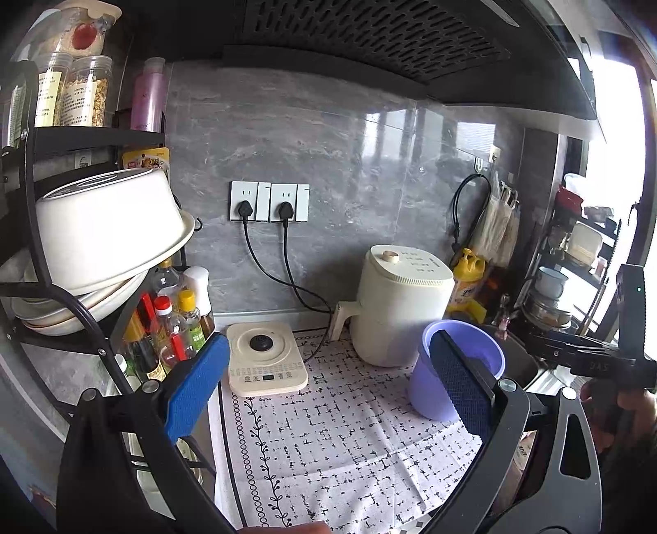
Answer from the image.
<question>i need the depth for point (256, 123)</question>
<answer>0.454 m</answer>
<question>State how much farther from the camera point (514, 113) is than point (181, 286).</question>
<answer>0.176 m</answer>
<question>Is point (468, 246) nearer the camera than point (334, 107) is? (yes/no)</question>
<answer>no</answer>
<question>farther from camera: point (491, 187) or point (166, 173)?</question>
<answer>point (491, 187)</answer>
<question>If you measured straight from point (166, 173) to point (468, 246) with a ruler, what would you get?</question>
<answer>0.922 m</answer>
